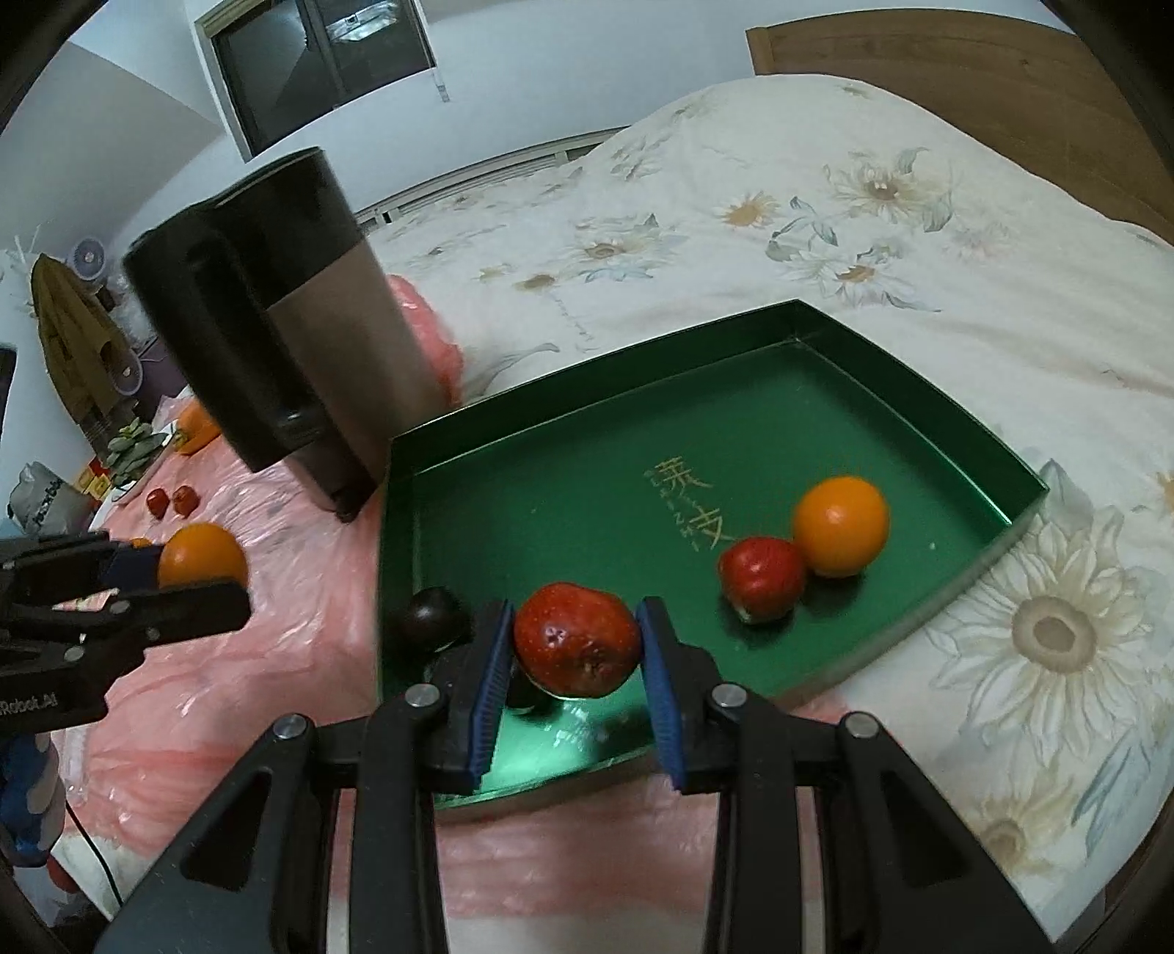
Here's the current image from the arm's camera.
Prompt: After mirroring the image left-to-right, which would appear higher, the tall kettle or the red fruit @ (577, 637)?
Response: the tall kettle

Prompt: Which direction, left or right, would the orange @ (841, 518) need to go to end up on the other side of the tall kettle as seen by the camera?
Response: left

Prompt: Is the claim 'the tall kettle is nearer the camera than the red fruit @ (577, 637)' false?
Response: yes

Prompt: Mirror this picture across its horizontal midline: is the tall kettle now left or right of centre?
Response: left

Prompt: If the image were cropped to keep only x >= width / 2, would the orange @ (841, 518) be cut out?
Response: no

